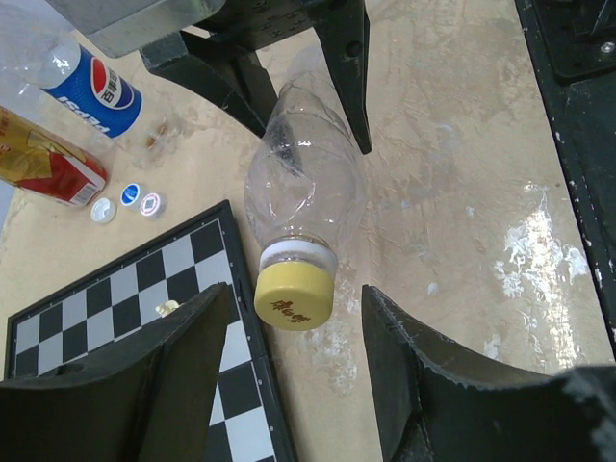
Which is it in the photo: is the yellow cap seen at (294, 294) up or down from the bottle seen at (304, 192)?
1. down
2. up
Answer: 1.
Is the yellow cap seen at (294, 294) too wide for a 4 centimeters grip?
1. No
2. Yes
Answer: 1.
